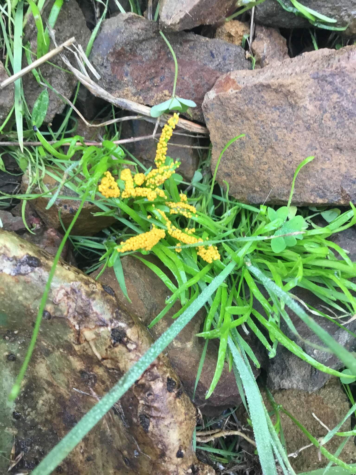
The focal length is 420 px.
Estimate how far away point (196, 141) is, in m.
0.23
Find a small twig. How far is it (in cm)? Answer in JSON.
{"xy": [130, 103], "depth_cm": 21.2}
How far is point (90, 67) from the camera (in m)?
0.21
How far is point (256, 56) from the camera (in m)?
0.22
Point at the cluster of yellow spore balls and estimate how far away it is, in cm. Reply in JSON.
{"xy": [151, 195], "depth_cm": 19.0}
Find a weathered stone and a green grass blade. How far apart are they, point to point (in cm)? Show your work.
Weathered stone: pixel (182, 344), depth ≈ 20.8 cm
Green grass blade: pixel (218, 163), depth ≈ 21.0 cm
Gap in the image plane ≈ 9.1 cm
Depth gap = 21.0 − 20.8 = 0.2 cm
Total distance = √(gap in the image plane² + depth gap²) = √(9.1² + 0.2²) = 9.1 cm
